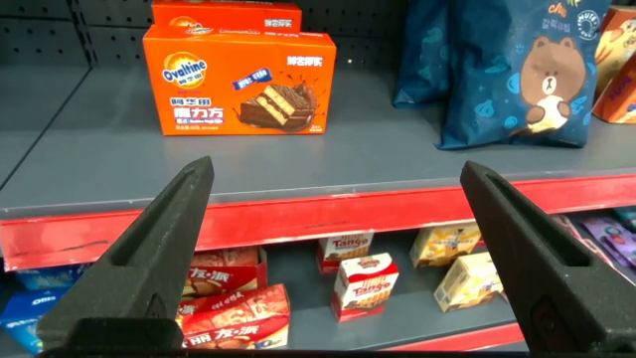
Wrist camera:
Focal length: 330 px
From the lens, the surface at (514, 216) is about 92 millimetres away.
The surface at (514, 216) lies at a distance from the surface at (126, 310) of about 99 millimetres.
Looking through the camera, the surface at (481, 133) is about 361 millimetres away.
Looking at the surface at (232, 177) and the surface at (87, 92), the one further back is the surface at (87, 92).
The camera is separated from the surface at (126, 310) by 64 millimetres.
Between the surface at (436, 54) and the surface at (487, 73), the one that lies farther from the camera is the surface at (436, 54).
